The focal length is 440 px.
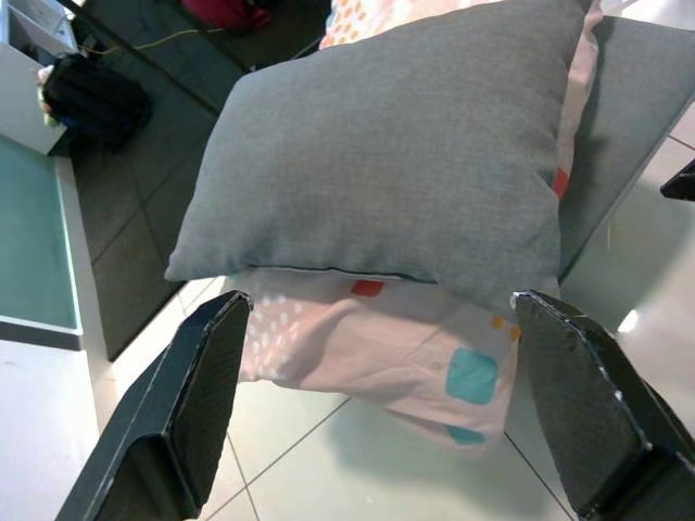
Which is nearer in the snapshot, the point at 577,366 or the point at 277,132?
the point at 577,366

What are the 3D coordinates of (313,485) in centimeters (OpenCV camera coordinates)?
(-8.7, 51.2, 95.2)

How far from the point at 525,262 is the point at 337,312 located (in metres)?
0.204

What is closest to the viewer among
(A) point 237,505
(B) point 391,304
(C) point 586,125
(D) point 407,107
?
(D) point 407,107

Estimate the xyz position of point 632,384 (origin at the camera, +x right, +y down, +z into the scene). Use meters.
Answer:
(0.046, 0.022, 0.072)

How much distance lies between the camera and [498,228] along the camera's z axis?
0.291 metres

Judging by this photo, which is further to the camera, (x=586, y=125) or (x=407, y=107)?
(x=586, y=125)

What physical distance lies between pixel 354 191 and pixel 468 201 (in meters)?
0.092

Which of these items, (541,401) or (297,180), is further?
(297,180)

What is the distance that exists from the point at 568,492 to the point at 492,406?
14.00 inches

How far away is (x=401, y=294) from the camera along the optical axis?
1.349 ft

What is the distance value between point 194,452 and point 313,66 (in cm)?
40.0

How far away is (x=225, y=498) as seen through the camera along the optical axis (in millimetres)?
1070

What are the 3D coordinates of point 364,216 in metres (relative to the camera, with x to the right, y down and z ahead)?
(0.009, -0.028, 0.341)

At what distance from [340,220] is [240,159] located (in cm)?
13.3

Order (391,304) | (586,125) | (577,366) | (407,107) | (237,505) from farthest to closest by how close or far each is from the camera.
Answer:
1. (237,505)
2. (586,125)
3. (391,304)
4. (407,107)
5. (577,366)

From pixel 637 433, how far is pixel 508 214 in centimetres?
24.0

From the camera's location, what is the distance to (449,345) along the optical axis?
408 millimetres

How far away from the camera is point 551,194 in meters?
0.302

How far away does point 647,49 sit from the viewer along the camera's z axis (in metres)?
0.509

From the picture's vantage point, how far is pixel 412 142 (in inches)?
13.20

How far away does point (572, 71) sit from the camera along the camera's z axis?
43.9 centimetres

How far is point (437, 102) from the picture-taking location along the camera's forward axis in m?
0.339
